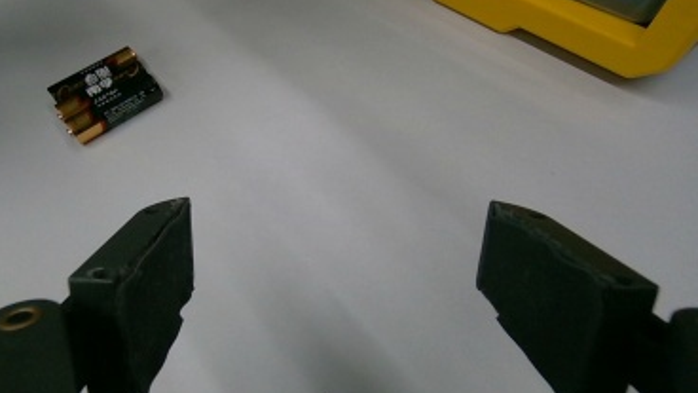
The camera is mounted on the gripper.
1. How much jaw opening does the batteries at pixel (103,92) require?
50 millimetres.
